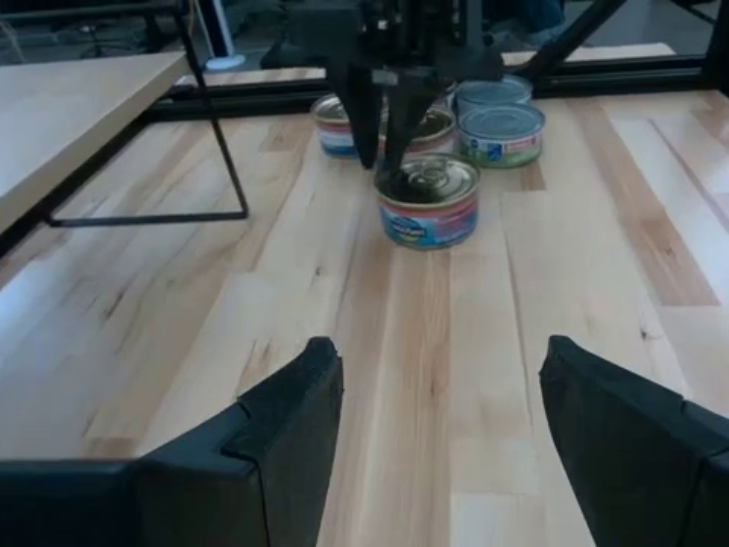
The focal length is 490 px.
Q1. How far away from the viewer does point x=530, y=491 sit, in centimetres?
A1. 23.1

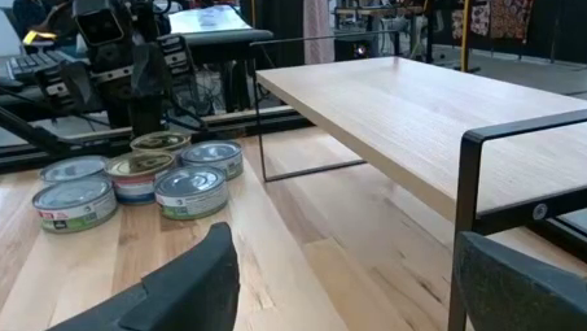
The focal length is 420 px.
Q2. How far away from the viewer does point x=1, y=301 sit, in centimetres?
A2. 37.2

